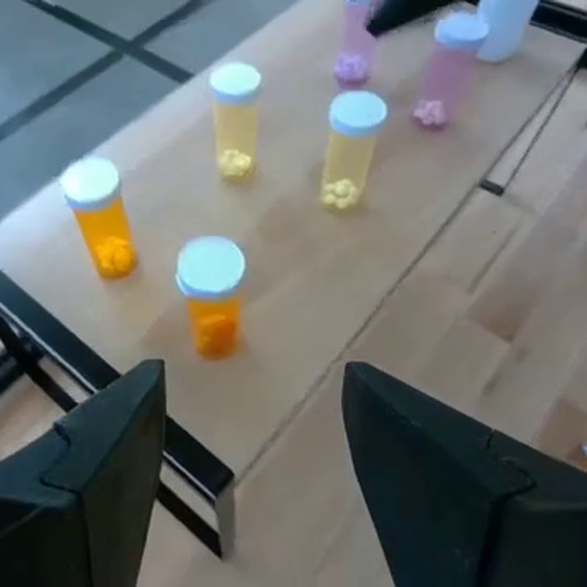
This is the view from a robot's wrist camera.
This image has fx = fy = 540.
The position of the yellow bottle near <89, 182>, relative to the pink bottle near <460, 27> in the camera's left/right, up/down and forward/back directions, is 188 mm to the left, 97 mm down and 57 mm back.
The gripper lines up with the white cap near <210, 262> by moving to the left.
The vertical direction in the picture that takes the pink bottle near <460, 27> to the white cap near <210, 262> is down.
